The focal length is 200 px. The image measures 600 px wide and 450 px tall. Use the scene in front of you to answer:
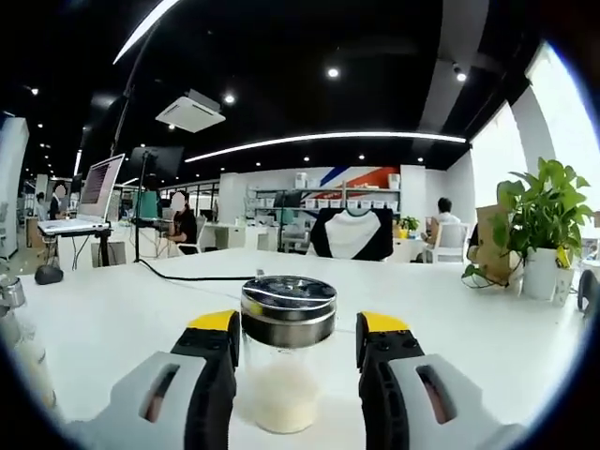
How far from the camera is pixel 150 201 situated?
4.553 ft

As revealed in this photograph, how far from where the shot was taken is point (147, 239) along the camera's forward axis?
65.36 inches

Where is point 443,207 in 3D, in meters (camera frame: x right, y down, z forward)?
(1.825, -0.215, 1.982)

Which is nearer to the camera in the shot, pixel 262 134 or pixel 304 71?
pixel 304 71

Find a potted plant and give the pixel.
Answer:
(534, 234)

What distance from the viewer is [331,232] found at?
1.048m

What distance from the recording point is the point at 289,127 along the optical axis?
3886mm

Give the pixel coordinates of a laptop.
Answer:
(94, 197)

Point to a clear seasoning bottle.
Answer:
(286, 374)

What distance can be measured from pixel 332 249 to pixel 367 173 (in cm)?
448.8

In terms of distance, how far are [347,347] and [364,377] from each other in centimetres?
18.1

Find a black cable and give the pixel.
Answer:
(188, 278)

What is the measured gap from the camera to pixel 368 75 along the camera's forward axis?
2.035 m

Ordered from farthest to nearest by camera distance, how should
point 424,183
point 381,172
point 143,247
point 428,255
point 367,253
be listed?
point 381,172, point 424,183, point 428,255, point 143,247, point 367,253

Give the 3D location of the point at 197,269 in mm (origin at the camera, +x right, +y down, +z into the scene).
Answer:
(-302, 135, 531)

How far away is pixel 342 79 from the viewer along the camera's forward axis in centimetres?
224.3

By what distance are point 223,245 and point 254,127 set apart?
257.2 centimetres

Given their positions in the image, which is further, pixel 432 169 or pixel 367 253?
pixel 432 169

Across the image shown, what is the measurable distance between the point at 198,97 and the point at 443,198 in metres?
3.629

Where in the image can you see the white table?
(487, 327)

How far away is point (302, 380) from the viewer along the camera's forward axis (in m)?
0.084

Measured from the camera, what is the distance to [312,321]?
8.5cm
